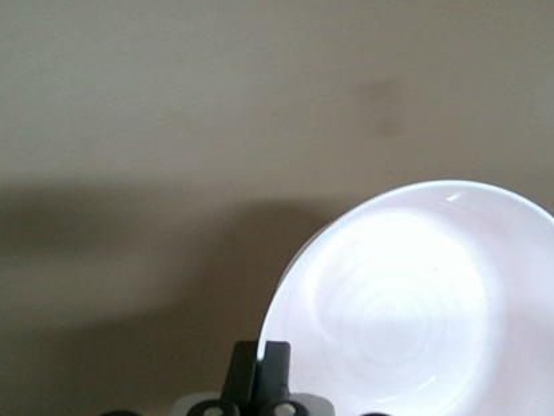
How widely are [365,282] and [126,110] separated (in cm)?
12.4

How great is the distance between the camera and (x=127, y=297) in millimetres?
234

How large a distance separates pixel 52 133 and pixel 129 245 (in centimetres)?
5.7

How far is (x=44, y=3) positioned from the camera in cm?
20.7

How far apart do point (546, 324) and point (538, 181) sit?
14.7cm

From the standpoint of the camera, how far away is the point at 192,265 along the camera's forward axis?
0.24 m

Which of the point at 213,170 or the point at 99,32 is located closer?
the point at 99,32

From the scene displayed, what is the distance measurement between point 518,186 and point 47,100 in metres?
0.25

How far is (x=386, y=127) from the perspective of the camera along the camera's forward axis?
265mm

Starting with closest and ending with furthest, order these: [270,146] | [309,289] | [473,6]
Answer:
[309,289] < [270,146] < [473,6]

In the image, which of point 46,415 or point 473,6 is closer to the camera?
point 46,415

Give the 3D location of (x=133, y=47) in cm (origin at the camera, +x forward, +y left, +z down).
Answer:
(22.0, 6.2, -6.9)

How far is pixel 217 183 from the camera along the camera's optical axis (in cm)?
24.0

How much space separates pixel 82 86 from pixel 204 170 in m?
0.06

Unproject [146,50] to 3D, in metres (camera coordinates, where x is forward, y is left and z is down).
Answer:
(0.222, 0.057, -0.069)

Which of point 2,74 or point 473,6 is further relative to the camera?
point 473,6

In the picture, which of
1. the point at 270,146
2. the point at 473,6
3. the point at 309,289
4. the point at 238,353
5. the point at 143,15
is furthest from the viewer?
the point at 473,6

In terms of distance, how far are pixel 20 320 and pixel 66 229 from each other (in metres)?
0.04

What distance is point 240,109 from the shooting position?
0.784 feet

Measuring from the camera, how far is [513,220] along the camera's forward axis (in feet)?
0.55

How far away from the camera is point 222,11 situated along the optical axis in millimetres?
230

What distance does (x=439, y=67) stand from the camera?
0.27 metres

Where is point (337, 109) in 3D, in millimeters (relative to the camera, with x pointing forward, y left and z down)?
(255, -30, -49)
